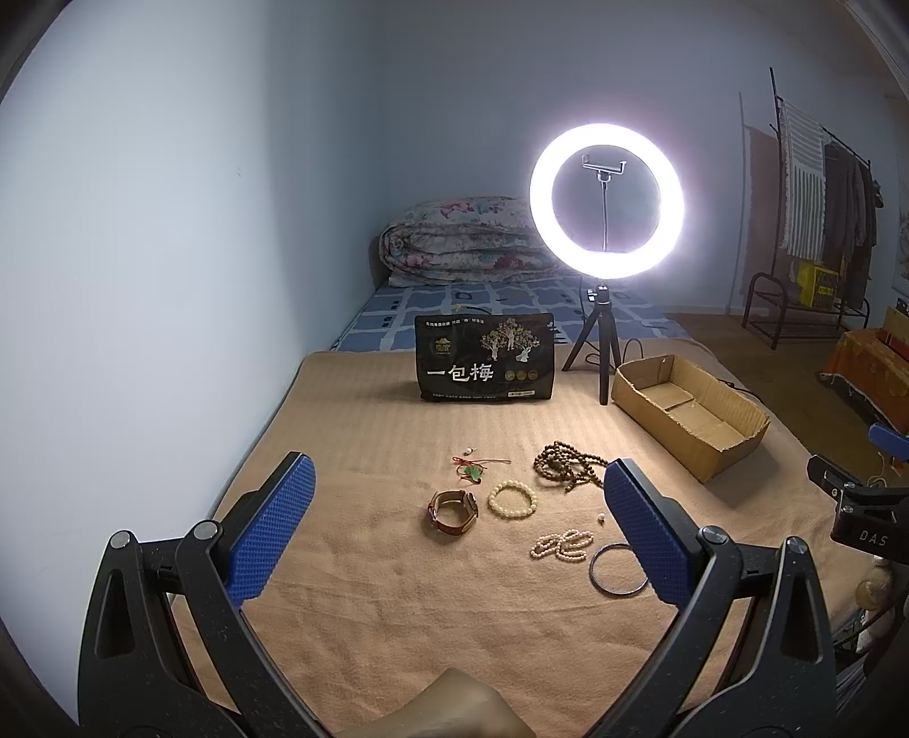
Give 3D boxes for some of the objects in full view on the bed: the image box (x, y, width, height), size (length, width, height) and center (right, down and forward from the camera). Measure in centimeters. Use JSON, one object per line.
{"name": "brown leather watch", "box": [427, 489, 51, 47], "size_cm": [5.9, 5.4, 1.8], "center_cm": [-0.1, 17.0, 38.8]}
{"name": "brown wooden bead necklace", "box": [533, 441, 75, 52], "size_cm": [9.7, 7.0, 2.0], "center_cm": [15.8, 13.1, 44.5]}

